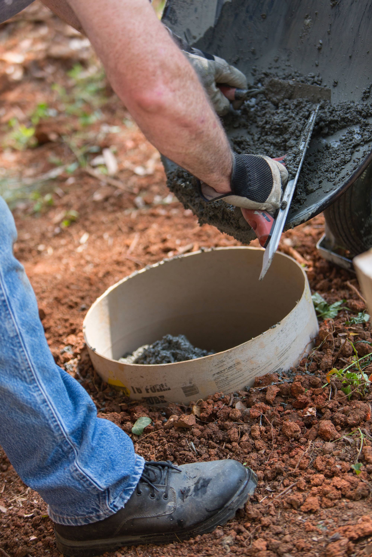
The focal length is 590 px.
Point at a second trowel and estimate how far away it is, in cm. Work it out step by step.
Pixel: (288, 196)
Edges: (261, 278), (318, 104)
Size in pixels = sqrt((318 - 261)^2 + (278 - 104)^2) = 183 px
Real size: about 27.3 cm
Depth = focal length * real size / size in pixels = 590 * 27.3 / 183 = 88.0 cm
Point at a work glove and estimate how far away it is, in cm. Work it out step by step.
Pixel: (252, 184)
Edges: (199, 193), (286, 177)
Size in pixels = sqrt((286 - 199)^2 + (193 - 177)^2) = 88 px
Real size: about 13.1 cm
Depth = focal length * real size / size in pixels = 590 * 13.1 / 88 = 87.8 cm
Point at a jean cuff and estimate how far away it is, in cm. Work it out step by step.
Pixel: (102, 502)
Edges: (58, 523), (144, 466)
Size in pixels = sqrt((144 - 58)^2 + (523 - 466)^2) = 103 px
Real size: about 13.7 cm
Depth = focal length * real size / size in pixels = 590 * 13.7 / 103 = 78.5 cm
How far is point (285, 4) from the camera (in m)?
1.065
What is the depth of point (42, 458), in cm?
73.9
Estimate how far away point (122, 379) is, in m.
0.973
